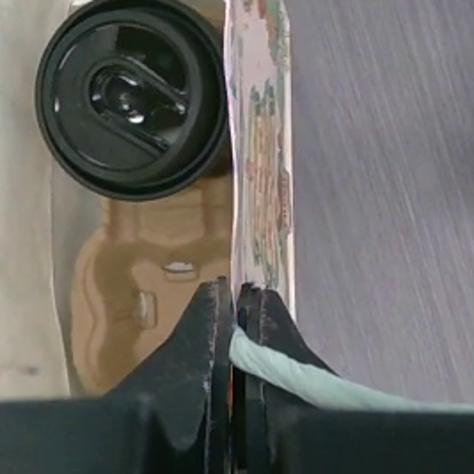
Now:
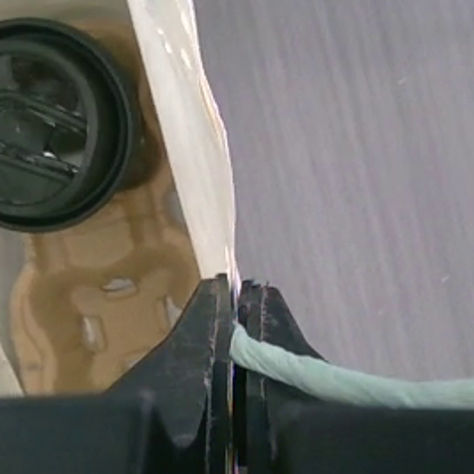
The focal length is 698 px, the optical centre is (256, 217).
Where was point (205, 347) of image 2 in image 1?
on the gripper
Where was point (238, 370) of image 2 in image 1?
on the gripper
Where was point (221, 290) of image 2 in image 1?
on the gripper
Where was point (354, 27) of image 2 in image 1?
out of view
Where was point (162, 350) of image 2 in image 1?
on the gripper
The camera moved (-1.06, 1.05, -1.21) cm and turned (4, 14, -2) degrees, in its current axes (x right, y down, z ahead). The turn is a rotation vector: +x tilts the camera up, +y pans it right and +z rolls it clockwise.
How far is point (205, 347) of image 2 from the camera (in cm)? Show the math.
In image 1: it moves with the camera, so can't triangulate
Depth by eye: about 10.5 cm
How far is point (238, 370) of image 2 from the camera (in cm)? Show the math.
In image 1: it moves with the camera, so can't triangulate
Depth by eye: about 9.7 cm
